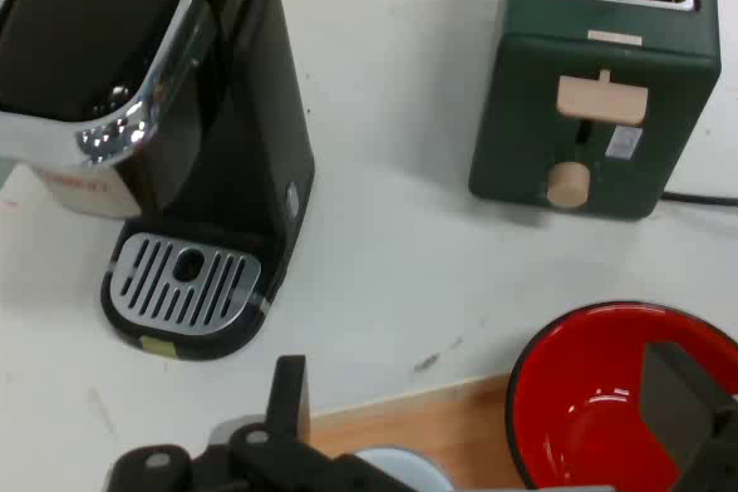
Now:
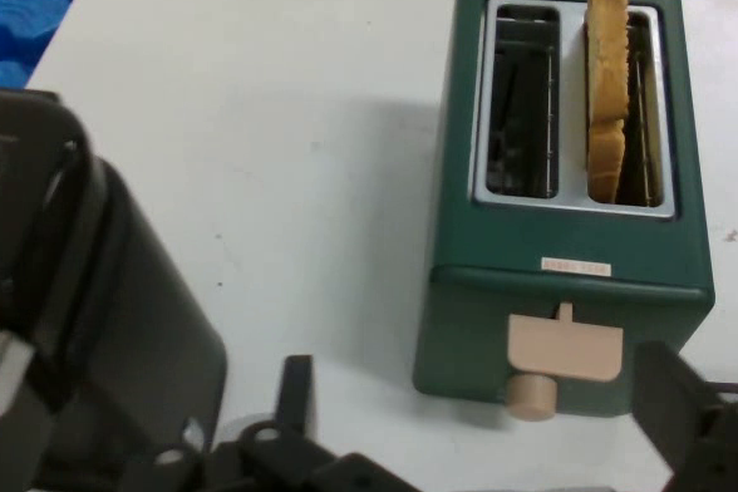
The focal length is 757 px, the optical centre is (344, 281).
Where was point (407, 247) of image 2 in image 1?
[467, 92]
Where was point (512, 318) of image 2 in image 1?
[562, 78]
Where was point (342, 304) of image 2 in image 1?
[410, 131]
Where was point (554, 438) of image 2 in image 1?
[582, 234]
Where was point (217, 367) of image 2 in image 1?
[309, 163]
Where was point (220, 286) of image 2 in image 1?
[309, 112]
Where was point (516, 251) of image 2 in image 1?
[568, 26]
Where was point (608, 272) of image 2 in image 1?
[639, 42]
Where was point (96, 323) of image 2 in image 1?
[253, 33]
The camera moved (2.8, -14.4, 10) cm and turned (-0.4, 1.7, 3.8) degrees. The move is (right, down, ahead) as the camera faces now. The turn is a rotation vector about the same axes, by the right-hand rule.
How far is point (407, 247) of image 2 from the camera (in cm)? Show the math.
Match in image 1: (467, 92)
Lens distortion: small
With the camera's turn undone = (467, 92) rotated by (0.4, -1.7, -3.8) degrees = (431, 80)
Disparity in y = 80 - 247 = -167 px
Pixels from centre = 80 - 281 = -201 px
Depth = (focal length · move down - pixels from centre · move ahead) / disparity = (757 · (-14.4) - (-201) · 10) / (-167) = (-10900.8 - (-2010)) / (-167) = -8890.8 / (-167) = 53.2 cm
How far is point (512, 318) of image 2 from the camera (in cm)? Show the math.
Match in image 1: (562, 78)
Lens distortion: small
With the camera's turn undone = (562, 78) rotated by (0.4, -1.7, -3.8) degrees = (524, 61)
Disparity in y = 61 - 318 = -257 px
Pixels from centre = 61 - 281 = -220 px
Depth = (focal length · move down - pixels from centre · move ahead) / disparity = (757 · (-14.4) - (-220) · 10) / (-257) = (-10900.8 - (-2200)) / (-257) = -8700.8 / (-257) = 33.9 cm
